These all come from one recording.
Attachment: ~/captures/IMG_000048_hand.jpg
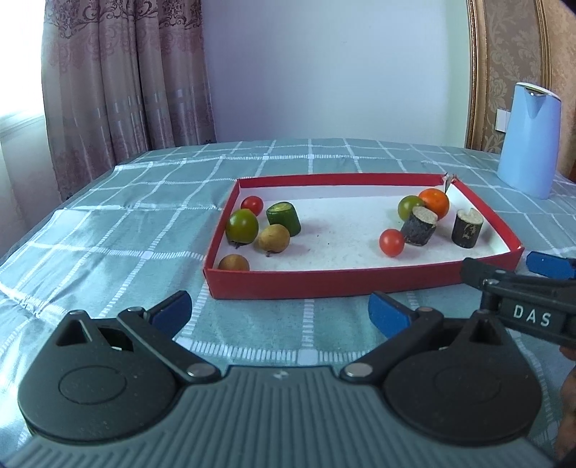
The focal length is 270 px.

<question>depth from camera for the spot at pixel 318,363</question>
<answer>16.7 centimetres, roughly.</answer>
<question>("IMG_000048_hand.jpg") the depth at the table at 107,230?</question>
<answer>About 33.1 centimetres from the camera.</answer>
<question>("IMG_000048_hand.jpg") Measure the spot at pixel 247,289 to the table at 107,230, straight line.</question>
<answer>My estimate is 25.7 centimetres.</answer>
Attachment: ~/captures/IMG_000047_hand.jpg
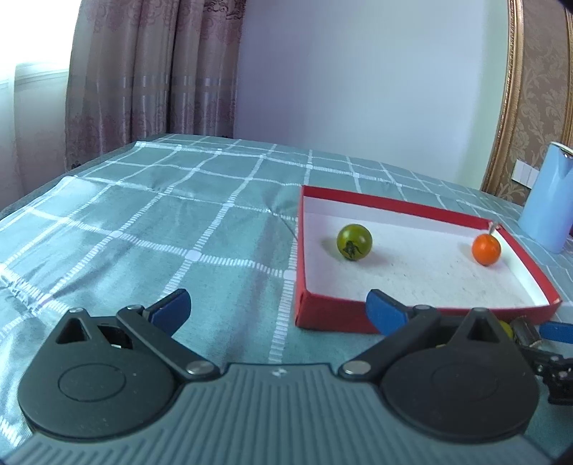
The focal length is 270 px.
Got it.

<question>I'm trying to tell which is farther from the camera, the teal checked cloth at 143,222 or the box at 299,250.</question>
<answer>That's the teal checked cloth.</answer>
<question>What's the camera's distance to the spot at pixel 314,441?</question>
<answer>About 3.8 centimetres.</answer>
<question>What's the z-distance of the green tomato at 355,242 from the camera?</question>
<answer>Roughly 24.4 centimetres from the viewpoint.</answer>
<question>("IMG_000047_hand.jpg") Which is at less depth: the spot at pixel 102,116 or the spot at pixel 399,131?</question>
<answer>The spot at pixel 102,116 is nearer.</answer>
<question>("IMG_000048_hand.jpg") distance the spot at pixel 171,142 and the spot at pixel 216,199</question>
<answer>It comes to 83.0 centimetres.</answer>
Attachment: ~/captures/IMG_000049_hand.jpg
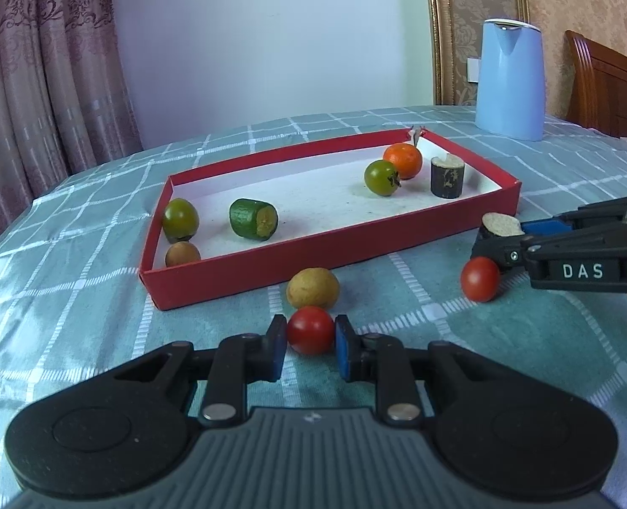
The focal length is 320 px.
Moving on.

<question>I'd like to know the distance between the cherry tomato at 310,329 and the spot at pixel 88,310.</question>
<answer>roughly 18.9 centimetres</answer>
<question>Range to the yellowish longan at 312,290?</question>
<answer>Maybe 17.7 centimetres.</answer>
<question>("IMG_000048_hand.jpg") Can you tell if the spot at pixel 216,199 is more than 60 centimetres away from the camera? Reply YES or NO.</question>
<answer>NO</answer>
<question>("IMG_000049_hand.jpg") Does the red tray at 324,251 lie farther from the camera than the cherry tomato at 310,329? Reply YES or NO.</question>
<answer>YES</answer>
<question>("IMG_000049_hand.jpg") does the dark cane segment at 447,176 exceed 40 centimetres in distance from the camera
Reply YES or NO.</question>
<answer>NO</answer>
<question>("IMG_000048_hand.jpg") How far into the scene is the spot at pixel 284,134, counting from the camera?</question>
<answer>I'd estimate 125.4 centimetres.</answer>
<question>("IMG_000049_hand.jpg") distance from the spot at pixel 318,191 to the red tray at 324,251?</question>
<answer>That's roughly 13.1 centimetres.</answer>
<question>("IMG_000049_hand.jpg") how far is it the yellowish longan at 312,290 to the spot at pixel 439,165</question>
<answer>I get 18.9 centimetres.</answer>
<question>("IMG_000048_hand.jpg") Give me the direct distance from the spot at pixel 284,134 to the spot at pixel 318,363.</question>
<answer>Around 121.8 centimetres.</answer>
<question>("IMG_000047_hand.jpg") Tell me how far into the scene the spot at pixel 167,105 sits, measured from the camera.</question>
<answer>Around 90.5 centimetres.</answer>
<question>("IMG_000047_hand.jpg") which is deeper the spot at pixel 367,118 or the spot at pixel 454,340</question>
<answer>The spot at pixel 367,118 is farther.</answer>
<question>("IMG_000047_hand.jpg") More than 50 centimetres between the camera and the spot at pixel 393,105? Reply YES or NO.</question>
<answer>YES</answer>
